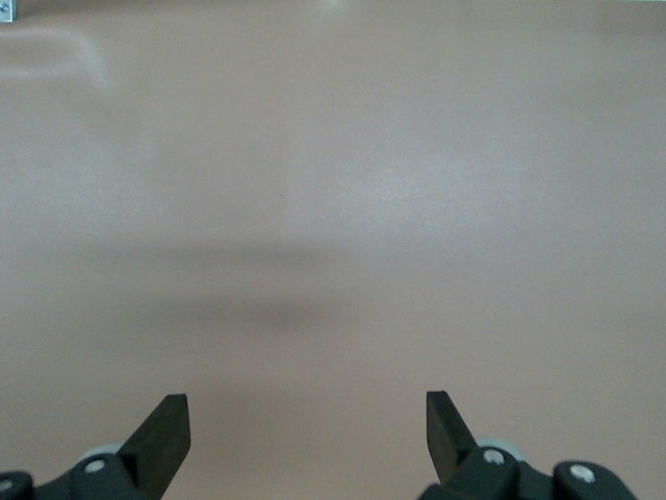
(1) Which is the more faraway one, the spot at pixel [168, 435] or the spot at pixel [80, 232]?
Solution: The spot at pixel [80, 232].
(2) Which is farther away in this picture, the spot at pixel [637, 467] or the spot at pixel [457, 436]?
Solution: The spot at pixel [637, 467].
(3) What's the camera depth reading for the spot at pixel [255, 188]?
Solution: 598 millimeters.
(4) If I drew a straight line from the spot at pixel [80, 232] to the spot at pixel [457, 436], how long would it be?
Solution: 665 millimeters.
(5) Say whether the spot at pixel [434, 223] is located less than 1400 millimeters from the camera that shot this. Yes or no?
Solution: Yes.
